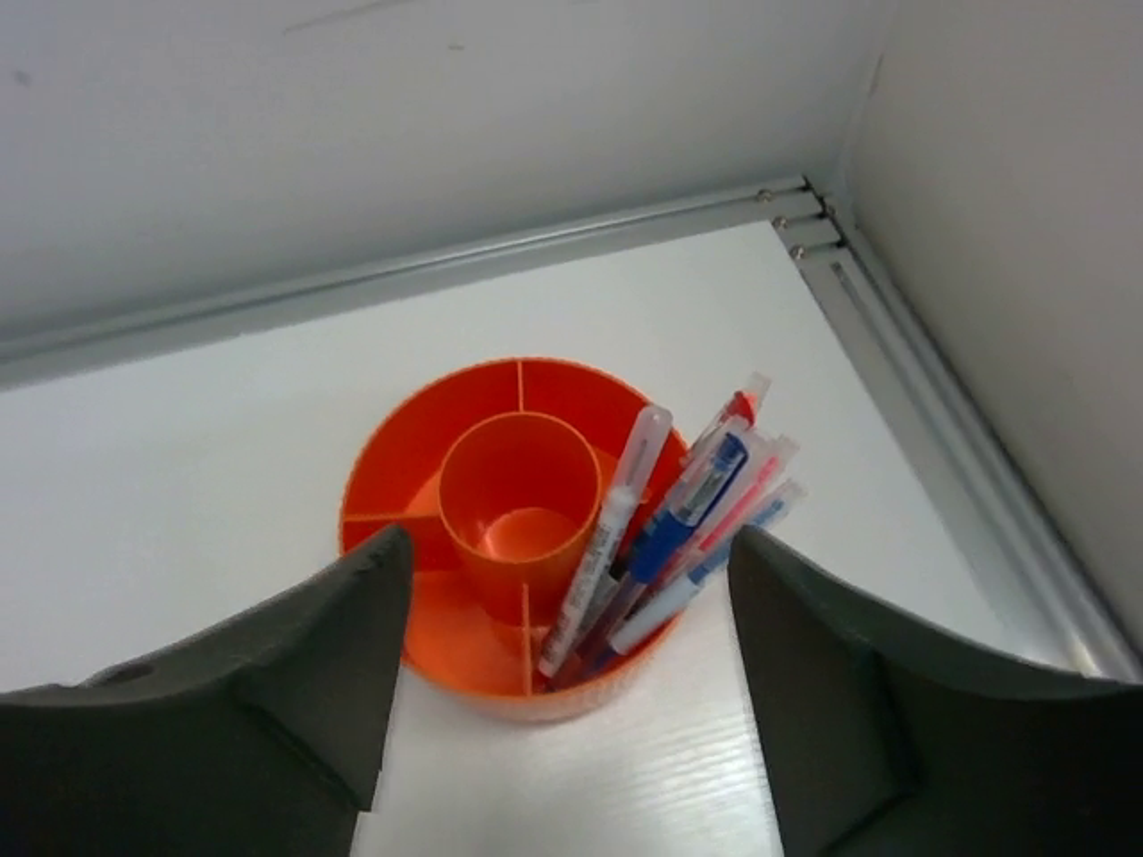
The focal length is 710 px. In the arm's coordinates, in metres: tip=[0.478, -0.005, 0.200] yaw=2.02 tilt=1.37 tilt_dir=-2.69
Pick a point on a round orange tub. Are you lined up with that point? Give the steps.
Round orange tub: pixel (477, 656)
Going straight down, the gripper lands at: (579, 680)
Error right in the picture ≈ -0.048 m
Error up in the picture ≈ 0.022 m
Picture right, in the arm's axes = (cos(yaw), sin(yaw)) = (cos(2.02), sin(2.02)) = (-0.434, 0.901)
Picture up, in the arm's axes = (-sin(yaw), cos(yaw)) = (-0.901, -0.434)
Move = error right × picture right + error up × picture up = -0.048 × (-0.434, 0.901) + 0.022 × (-0.901, -0.434) = (0.001, -0.053) m
Target = tip + move = (0.478, -0.005) + (0.001, -0.053) = (0.479, -0.058) m
Length of the move = √(0.001² + (-0.053)²) = 0.053 m
Lined up (within 0.02 m)? 0.053 ≥ 0.02, so no
